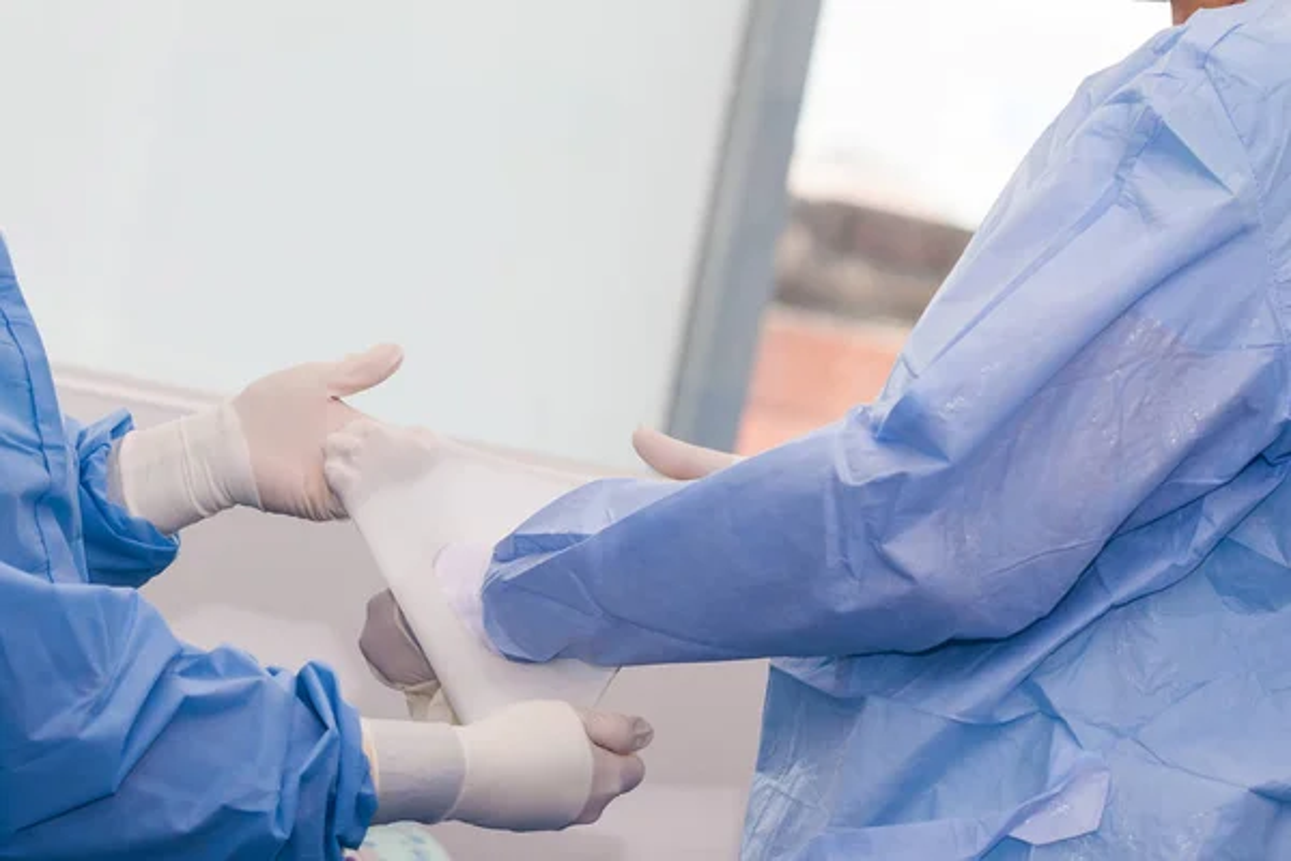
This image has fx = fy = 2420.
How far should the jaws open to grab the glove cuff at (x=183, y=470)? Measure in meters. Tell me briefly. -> Looks like 0.09 meters.
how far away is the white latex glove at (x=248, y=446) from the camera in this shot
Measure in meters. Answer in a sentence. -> The camera is 1.49 meters from the white latex glove at (x=248, y=446).
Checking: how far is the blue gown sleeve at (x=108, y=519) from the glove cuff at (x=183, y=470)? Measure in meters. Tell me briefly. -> Somewhere around 0.07 meters.
